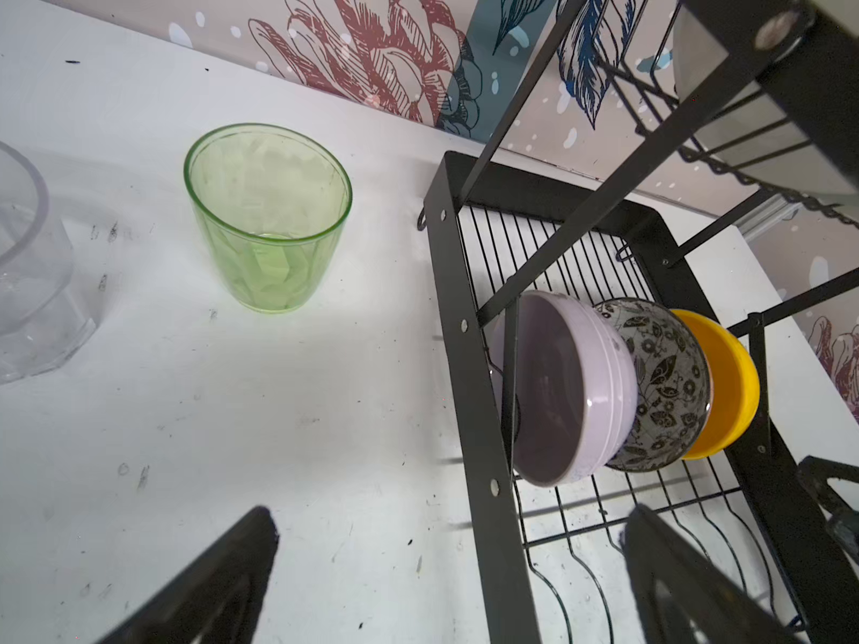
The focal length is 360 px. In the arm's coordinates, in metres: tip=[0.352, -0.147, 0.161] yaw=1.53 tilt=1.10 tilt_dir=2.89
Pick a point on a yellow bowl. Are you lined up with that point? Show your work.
Yellow bowl: pixel (734, 372)
Where the gripper would land if lowered vertically: (342, 552)
Offset right in the picture: about 0.234 m
Offset up in the picture: about 0.097 m
Picture right, in the arm's axes = (cos(yaw), sin(yaw)) = (cos(1.53), sin(1.53)) = (0.041, 0.999)
Picture up, in the arm's axes = (-sin(yaw), cos(yaw)) = (-0.999, 0.041)
Move = offset right * picture right + offset up * picture up = 0.234 * (0.041, 0.999) + 0.097 * (-0.999, 0.041) = (-0.087, 0.238) m
Goal = tip + move = (0.352, -0.147) + (-0.087, 0.238) = (0.265, 0.091) m
Length of the move = sqrt((-0.087)^2 + 0.238^2) = 0.253 m
Lined up (within 0.02 m)? 0.253 >= 0.02, so no
